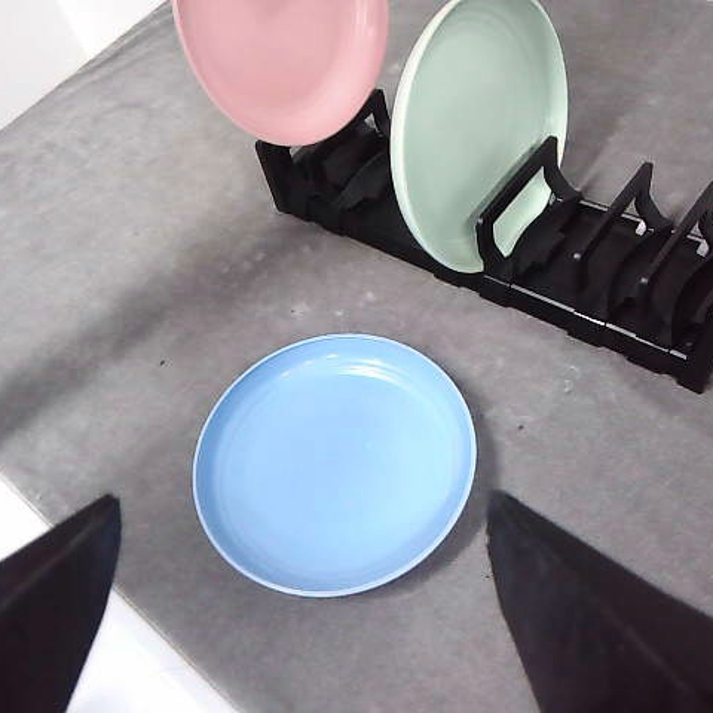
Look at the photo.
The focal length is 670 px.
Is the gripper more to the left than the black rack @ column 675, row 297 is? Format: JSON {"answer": true}
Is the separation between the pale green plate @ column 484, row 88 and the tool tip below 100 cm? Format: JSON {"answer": true}
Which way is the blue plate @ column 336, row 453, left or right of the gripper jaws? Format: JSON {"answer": "right"}
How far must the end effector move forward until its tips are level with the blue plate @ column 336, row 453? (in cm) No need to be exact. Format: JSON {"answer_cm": 32}
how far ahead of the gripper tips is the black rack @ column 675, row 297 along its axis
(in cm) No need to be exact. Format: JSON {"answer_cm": 35}
